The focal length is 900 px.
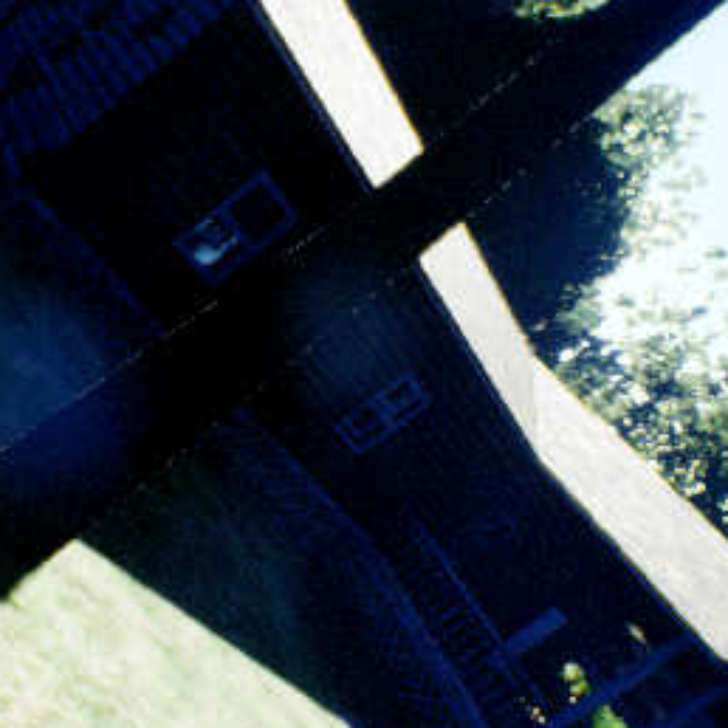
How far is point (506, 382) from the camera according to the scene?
16616 millimetres

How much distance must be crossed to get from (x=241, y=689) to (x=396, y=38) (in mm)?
45487

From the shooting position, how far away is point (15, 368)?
924 cm

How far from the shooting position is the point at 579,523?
18.5 m

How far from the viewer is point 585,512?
15.7m

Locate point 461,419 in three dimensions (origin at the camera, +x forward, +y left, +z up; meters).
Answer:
(17.16, -1.66, -1.01)

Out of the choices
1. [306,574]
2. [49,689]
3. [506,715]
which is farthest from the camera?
[506,715]

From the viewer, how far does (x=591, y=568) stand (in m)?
22.6

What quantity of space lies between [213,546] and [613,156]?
44.1m

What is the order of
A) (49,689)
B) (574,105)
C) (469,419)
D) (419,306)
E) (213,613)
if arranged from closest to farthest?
(49,689) → (574,105) → (213,613) → (419,306) → (469,419)

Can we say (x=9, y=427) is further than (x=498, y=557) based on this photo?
No

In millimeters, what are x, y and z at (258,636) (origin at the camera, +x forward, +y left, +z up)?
(10966, 1344, -3320)

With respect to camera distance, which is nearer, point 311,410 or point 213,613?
point 213,613

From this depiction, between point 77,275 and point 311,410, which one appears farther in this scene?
point 311,410

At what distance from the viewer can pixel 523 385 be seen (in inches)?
766

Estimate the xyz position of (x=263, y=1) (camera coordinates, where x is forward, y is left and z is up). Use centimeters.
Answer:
(953, 111, 386)

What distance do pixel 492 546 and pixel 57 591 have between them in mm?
14411

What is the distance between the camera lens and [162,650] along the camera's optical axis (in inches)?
316

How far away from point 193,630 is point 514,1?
148ft

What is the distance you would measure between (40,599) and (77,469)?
1052 millimetres

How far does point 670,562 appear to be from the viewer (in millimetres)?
16157

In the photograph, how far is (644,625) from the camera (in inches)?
852

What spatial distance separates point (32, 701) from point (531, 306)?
4853 centimetres
